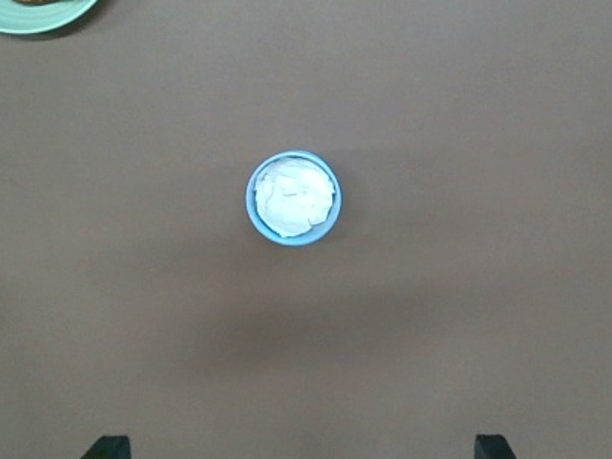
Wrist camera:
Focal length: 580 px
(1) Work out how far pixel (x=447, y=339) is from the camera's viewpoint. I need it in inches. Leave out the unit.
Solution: 25
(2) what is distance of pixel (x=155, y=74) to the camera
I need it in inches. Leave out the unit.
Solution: 22
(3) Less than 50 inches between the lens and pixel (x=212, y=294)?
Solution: Yep.
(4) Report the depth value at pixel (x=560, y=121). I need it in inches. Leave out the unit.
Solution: 22
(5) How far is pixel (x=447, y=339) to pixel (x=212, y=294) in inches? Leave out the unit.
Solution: 10
